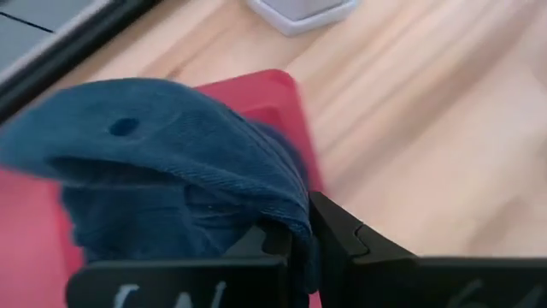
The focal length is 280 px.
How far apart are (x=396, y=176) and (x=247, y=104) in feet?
0.55

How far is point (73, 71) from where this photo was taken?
26.9 centimetres

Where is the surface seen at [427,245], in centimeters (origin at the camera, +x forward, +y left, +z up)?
(27.4, -15.2, -8.9)

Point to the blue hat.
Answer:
[170,162]

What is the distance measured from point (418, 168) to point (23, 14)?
0.42 m

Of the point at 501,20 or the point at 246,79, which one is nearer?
the point at 246,79

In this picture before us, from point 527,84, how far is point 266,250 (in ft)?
1.21

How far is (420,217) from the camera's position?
0.906ft

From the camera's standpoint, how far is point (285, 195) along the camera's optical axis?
0.281 feet

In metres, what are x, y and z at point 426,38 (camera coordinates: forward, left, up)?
(0.292, -0.161, 0.126)

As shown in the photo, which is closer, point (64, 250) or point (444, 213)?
point (64, 250)

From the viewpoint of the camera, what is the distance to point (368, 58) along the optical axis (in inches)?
11.30

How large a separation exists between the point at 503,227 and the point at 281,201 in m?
0.31

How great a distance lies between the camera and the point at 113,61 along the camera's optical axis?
0.893ft

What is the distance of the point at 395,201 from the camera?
0.906 ft

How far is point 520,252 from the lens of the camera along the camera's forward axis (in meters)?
0.28

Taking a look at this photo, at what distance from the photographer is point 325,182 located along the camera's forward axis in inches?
10.80

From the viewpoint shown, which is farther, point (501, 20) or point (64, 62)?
point (501, 20)
